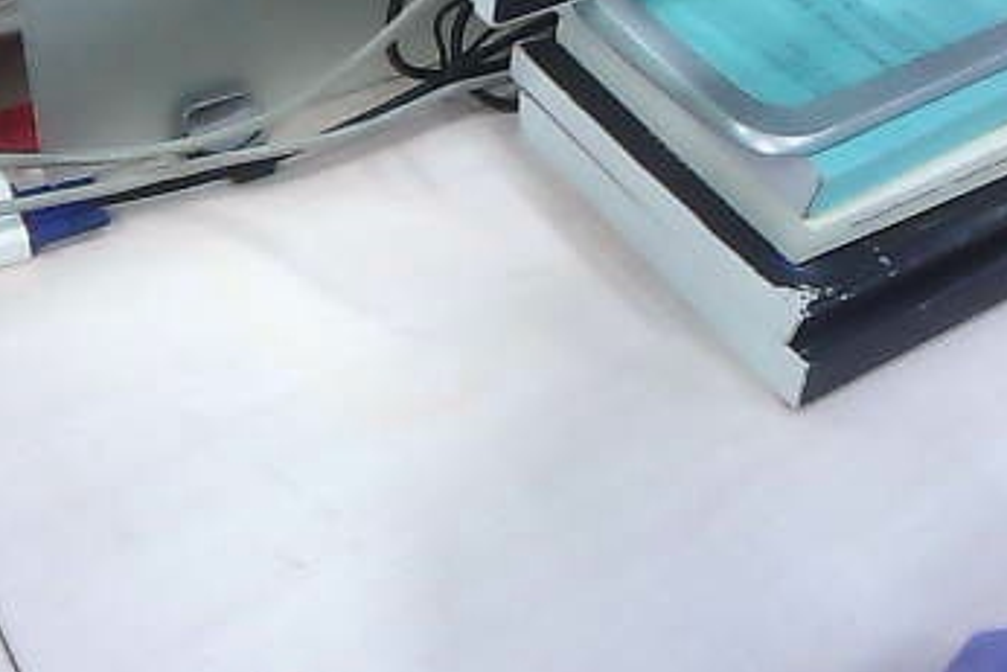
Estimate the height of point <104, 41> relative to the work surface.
7.7 cm.
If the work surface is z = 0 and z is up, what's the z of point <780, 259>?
4.9 cm.
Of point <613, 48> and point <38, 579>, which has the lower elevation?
Point <38, 579>.
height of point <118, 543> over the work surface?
0.0 cm.
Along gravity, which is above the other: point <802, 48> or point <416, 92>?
Point <802, 48>.
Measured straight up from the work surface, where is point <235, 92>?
2.5 cm.
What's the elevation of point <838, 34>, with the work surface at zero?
10.0 cm.
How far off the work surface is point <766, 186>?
7.5 cm.
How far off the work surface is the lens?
44.0 cm.
